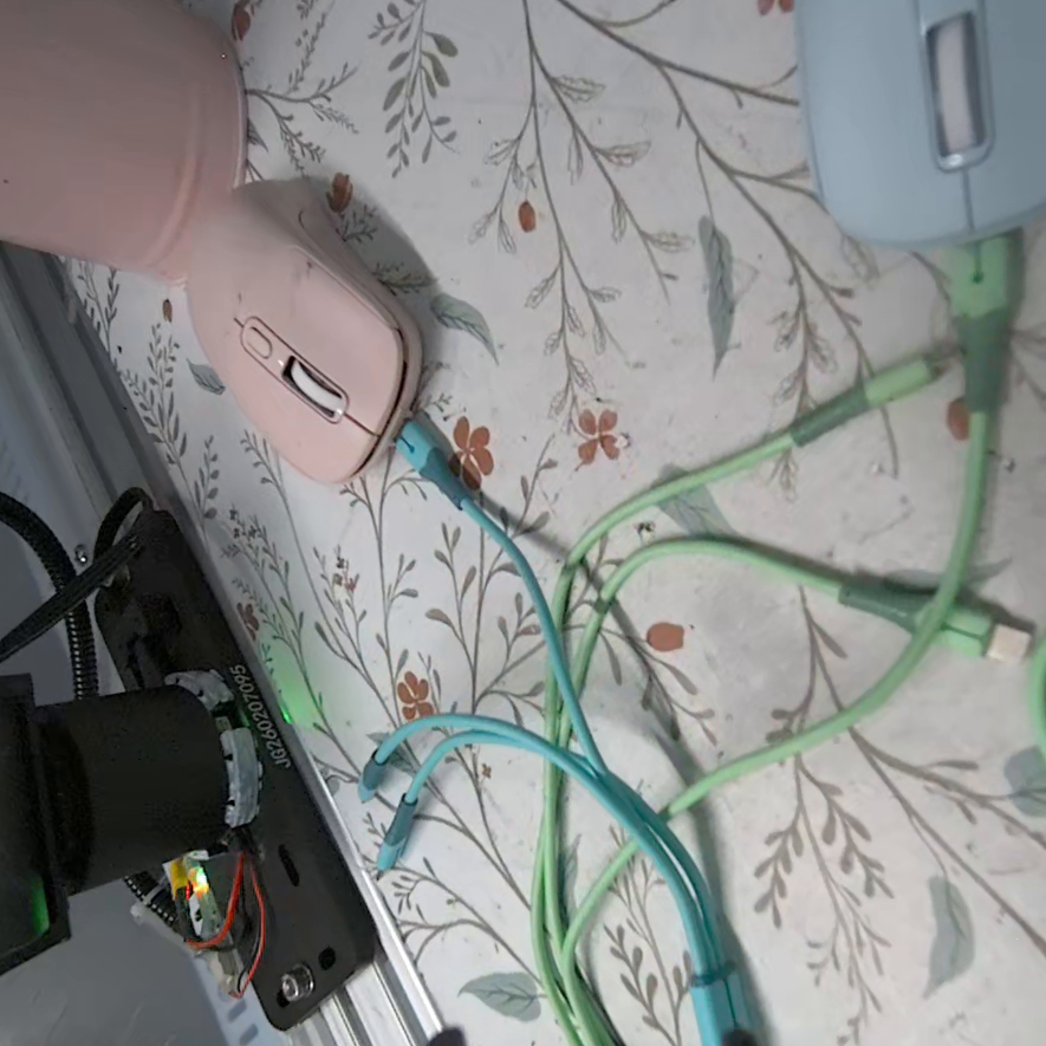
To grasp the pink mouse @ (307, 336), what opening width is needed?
about 2.2 inches
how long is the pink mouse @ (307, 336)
about 3.6 inches
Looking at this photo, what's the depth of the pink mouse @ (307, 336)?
about 9.2 inches
